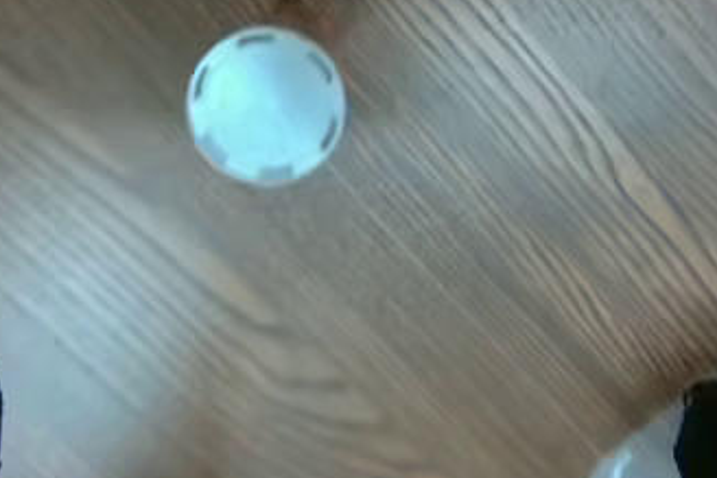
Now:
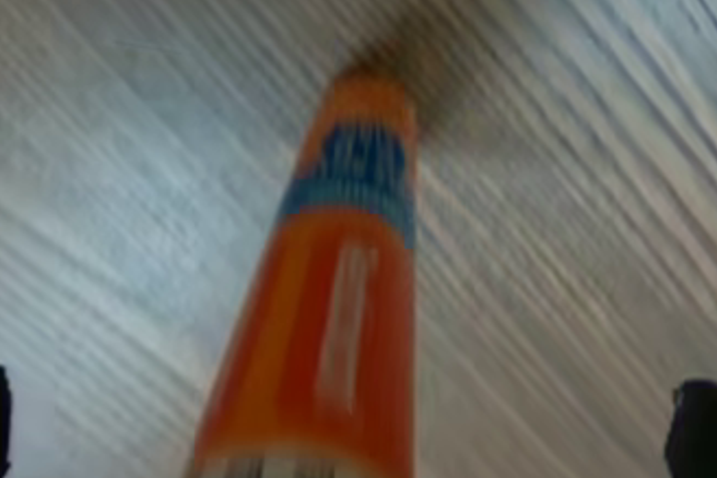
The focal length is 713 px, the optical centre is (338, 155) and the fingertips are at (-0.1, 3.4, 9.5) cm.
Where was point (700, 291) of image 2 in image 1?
[527, 145]
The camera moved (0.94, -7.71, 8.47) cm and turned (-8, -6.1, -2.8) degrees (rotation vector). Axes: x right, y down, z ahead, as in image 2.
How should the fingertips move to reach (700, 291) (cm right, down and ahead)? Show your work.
Match in image 1: (527, 145)
Lens distortion: small
Corrected for the turn = (527, 145) rotated by (8, 6.1, 2.8) degrees = (616, 54)
Disparity in y = 54 - 291 = -237 px
Pixels from centre = 54 - 155 = -101 px
Depth = (focal length · move down - pixels from centre · move ahead) / disparity = (713 · (-7.71) - (-101) · 8.47) / (-237) = (-5497.23 - (-855.47)) / (-237) = -4641.76 / (-237) = 19.6 cm
Right of the camera ≈ 10.1 cm
Down from the camera ≈ 3.8 cm
Offset = (right, down, depth) - fingertips = (10.1, 3.8, 19.6) - (-0.1, 3.4, 9.5) = (10.2, 0.4, 10.1) cm
If I closed now, would that point be between the fingertips? no
